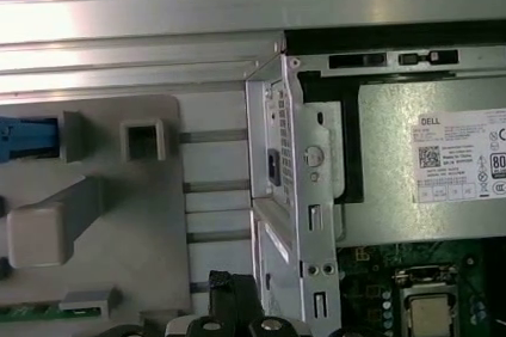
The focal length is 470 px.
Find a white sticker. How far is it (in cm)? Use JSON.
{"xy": [495, 153], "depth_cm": 22.3}
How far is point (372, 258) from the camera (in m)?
0.36
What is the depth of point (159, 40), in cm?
38.1
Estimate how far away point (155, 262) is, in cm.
36.9
